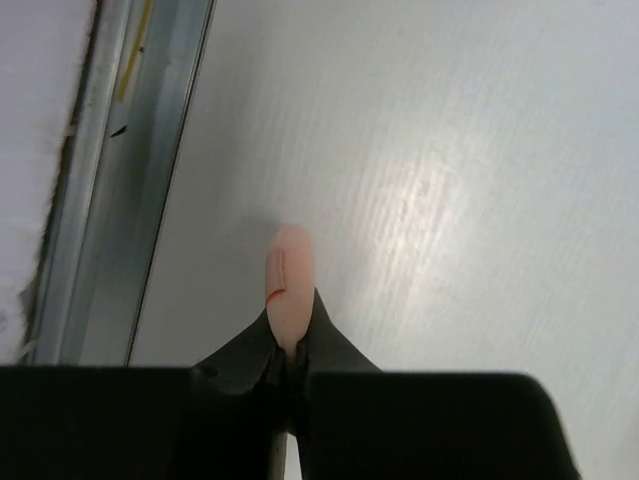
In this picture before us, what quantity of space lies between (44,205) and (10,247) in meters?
0.021

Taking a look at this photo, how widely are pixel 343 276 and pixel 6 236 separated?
0.127 metres

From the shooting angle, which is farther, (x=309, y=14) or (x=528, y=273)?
(x=528, y=273)

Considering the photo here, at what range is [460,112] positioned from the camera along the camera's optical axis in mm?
157

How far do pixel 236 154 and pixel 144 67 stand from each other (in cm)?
4.5

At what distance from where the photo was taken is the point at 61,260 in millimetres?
166

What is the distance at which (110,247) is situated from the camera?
0.165m

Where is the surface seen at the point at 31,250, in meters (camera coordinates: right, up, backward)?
(-0.108, -0.004, -0.155)

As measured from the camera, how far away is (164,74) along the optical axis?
0.152 metres

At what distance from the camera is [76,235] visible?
0.538ft

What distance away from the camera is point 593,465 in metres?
0.186

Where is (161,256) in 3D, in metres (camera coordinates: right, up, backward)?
(-0.061, -0.006, -0.162)

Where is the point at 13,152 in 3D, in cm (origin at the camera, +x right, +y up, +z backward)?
(-10.9, 3.1, -14.8)

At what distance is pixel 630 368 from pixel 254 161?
0.182 meters

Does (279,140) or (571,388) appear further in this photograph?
(571,388)

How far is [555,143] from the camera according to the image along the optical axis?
0.161m

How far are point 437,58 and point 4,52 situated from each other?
0.151 meters

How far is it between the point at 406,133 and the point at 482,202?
40mm

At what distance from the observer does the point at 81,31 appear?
0.144 meters

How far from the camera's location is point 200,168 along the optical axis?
6.16 inches

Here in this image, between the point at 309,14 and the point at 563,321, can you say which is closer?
the point at 309,14
